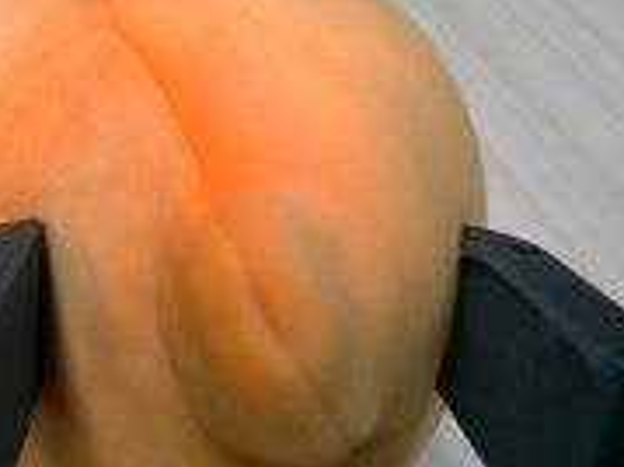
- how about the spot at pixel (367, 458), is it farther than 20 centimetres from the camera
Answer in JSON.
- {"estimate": false}
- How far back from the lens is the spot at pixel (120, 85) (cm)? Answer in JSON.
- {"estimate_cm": 9}
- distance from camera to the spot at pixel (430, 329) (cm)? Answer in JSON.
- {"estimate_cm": 10}
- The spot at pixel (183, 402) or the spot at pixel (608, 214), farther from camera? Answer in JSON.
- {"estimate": "spot at pixel (608, 214)"}
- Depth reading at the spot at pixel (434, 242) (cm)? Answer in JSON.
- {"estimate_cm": 9}
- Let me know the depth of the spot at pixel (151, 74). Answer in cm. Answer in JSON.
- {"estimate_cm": 9}
